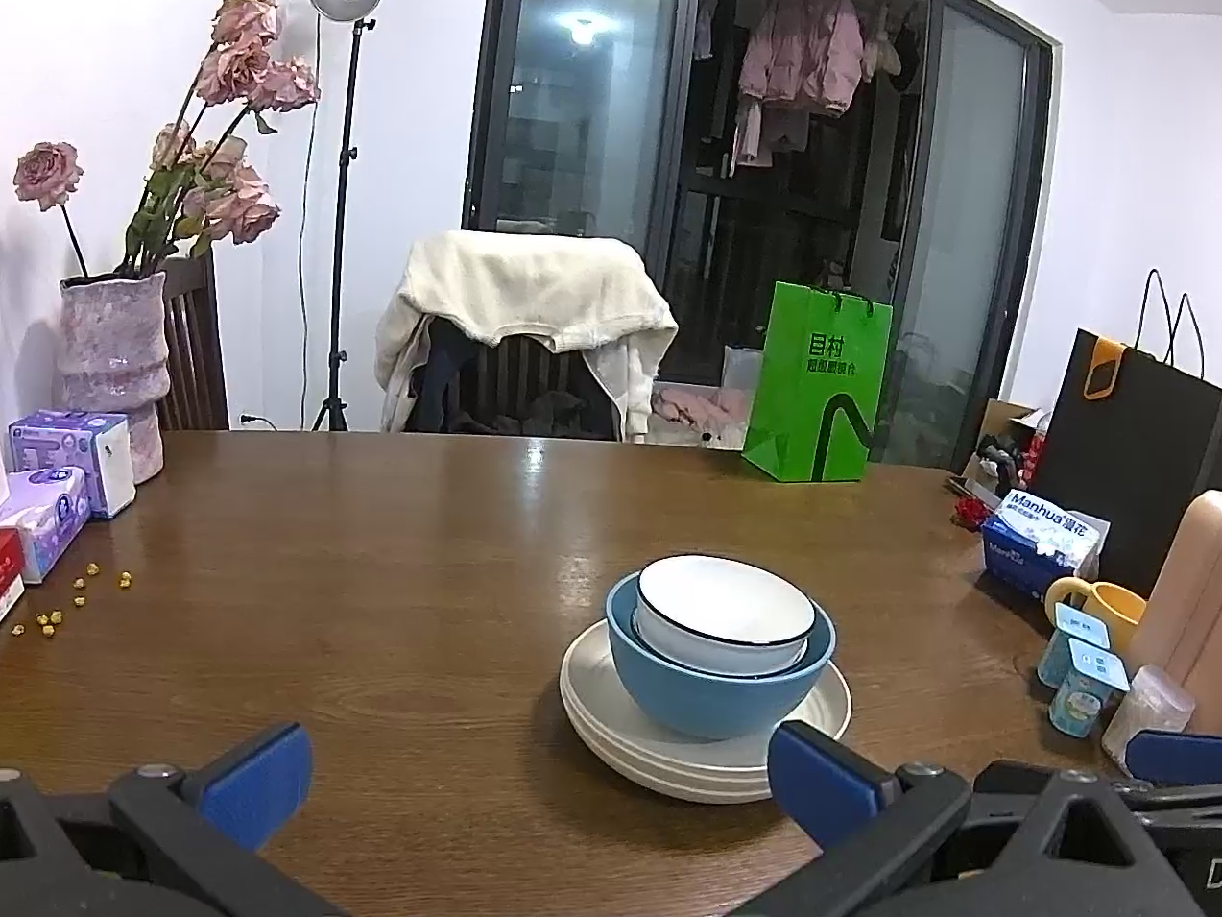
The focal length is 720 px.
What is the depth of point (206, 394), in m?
1.28
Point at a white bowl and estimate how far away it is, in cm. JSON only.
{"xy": [714, 615], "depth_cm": 41.6}
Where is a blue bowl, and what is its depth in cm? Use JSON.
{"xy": [708, 706], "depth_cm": 39.6}
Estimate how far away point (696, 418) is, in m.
3.63
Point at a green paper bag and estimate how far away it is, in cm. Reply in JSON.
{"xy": [826, 342], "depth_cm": 90.1}
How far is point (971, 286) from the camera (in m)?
2.49
